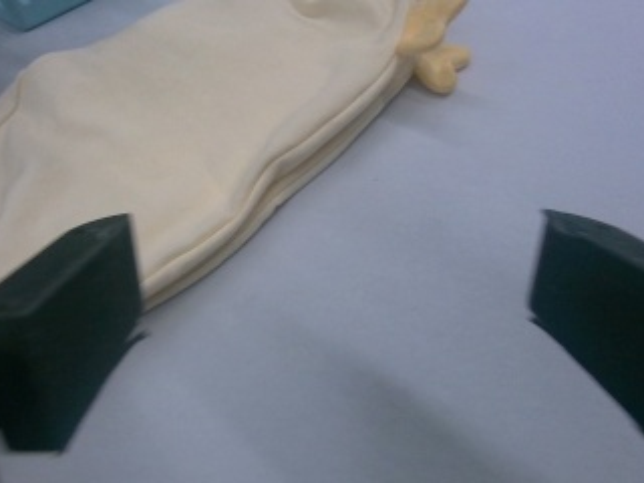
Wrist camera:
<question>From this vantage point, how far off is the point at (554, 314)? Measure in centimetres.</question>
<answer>Approximately 8.8 centimetres</answer>
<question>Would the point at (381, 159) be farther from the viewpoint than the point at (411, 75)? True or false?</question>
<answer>False</answer>
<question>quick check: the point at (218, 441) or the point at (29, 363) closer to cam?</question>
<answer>The point at (29, 363)</answer>
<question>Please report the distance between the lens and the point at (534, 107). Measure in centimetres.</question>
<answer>Approximately 22.8 centimetres</answer>
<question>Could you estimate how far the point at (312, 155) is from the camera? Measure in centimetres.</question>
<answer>Approximately 21.2 centimetres</answer>
